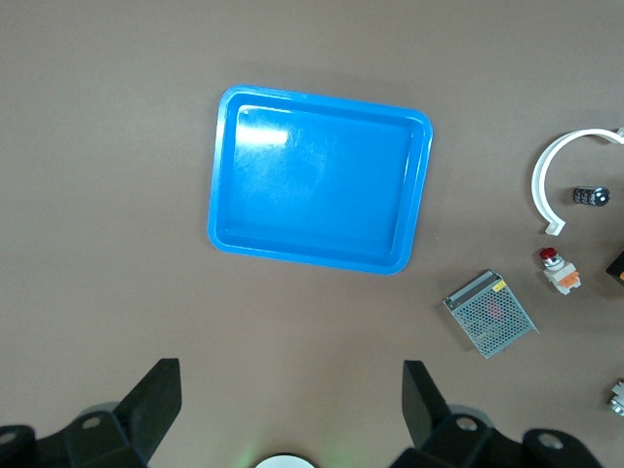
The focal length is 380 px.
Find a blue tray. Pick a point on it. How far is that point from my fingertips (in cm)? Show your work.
Where the fingertips would meet: at (291, 381), depth ≈ 16.4 cm
Blue tray: at (319, 175), depth ≈ 62.6 cm
Ahead = object depth − fingertip depth = 62.6 − 16.4 = 46.2 cm
Right of the fingertips ≈ 1.7 cm
Down from the fingertips ≈ -16.7 cm
Straight-line distance = √(ahead² + right² + down²) = √(46.2² + 1.7² + (-16.7)²) = 49.2 cm
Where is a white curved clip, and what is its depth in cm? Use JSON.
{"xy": [538, 182], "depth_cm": 60.9}
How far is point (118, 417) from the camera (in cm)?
11.3
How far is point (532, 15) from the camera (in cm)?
58.1
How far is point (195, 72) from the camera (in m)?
0.60
